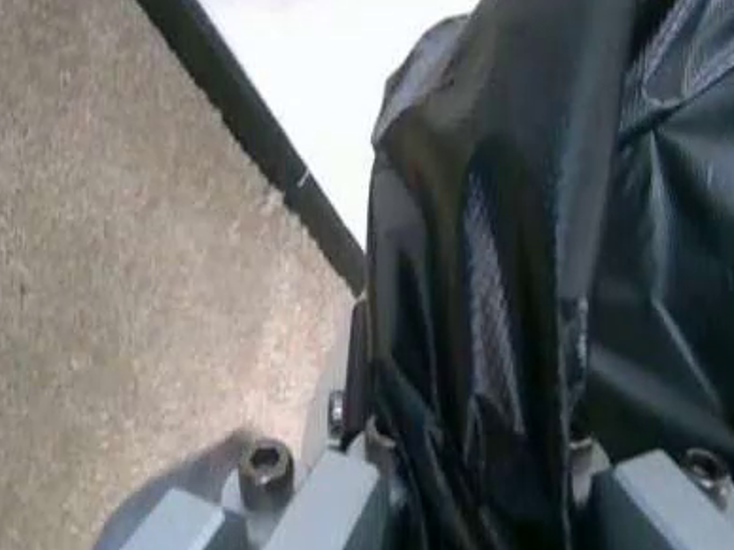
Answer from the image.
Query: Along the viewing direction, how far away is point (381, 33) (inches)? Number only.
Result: 18.2
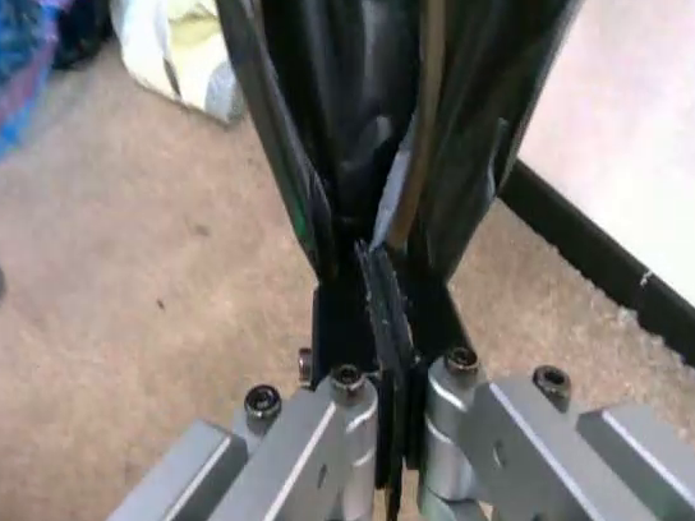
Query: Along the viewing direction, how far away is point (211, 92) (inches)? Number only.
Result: 20.7
